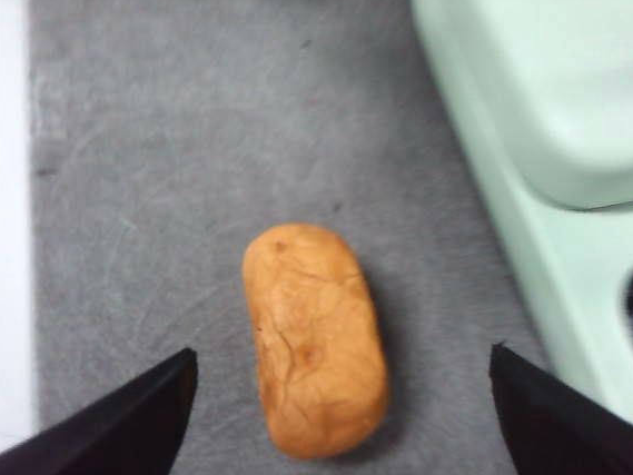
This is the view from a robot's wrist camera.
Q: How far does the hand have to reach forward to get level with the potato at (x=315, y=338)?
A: Something like 53 mm.
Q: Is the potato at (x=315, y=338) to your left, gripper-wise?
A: Yes
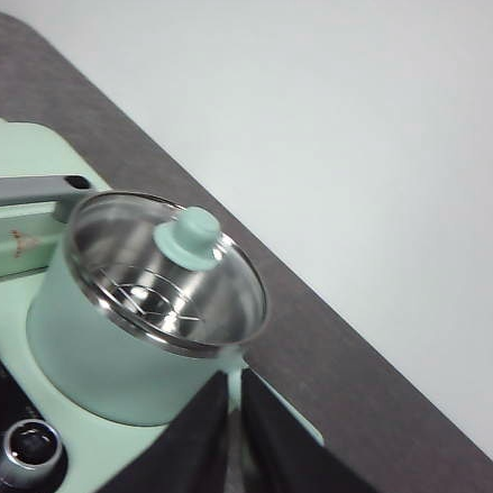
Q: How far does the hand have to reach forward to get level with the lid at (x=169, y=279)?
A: Something like 286 mm.
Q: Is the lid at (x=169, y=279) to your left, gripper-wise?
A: Yes
